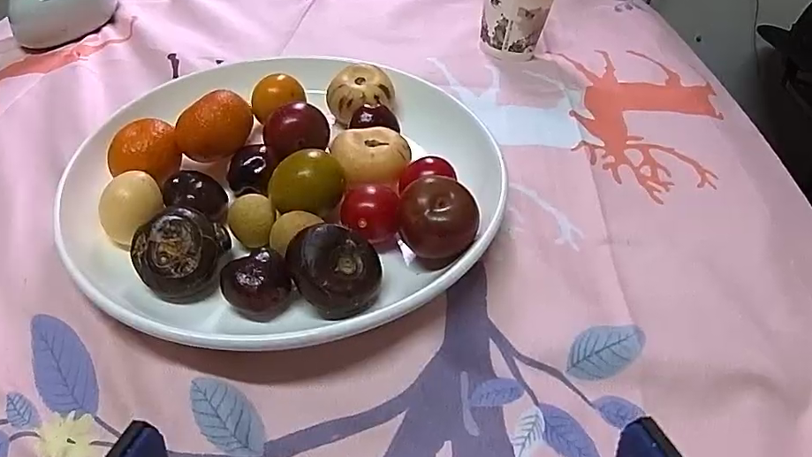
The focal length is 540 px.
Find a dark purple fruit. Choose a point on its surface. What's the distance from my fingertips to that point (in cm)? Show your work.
Where the fingertips would meet: pixel (399, 420), depth: about 12.9 cm
Dark purple fruit: pixel (257, 285), depth: about 23.8 cm
Ahead = object depth - fingertip depth = 23.8 - 12.9 = 10.9 cm
Right of the fingertips: about -6.3 cm
Down from the fingertips: about -3.0 cm
Distance = sqrt(ahead^2 + right^2 + down^2) = sqrt(10.9^2 + (-6.3)^2 + (-3.0)^2) = 12.9 cm
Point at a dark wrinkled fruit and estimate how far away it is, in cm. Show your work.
Pixel: (336, 270)
Edge pixels: (305, 298), (364, 238)
Size in the image = sqrt((364 - 305)^2 + (298 - 238)^2) = 84 px
Real size: about 3.8 cm
Depth = focal length * real size / size in the image = 540 * 3.8 / 84 = 24.4 cm
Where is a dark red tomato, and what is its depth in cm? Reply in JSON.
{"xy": [369, 209], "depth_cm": 26.9}
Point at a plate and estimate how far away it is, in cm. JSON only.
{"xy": [438, 125], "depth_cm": 34.5}
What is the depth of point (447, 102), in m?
0.346
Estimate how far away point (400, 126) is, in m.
0.358
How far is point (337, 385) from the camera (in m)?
0.233
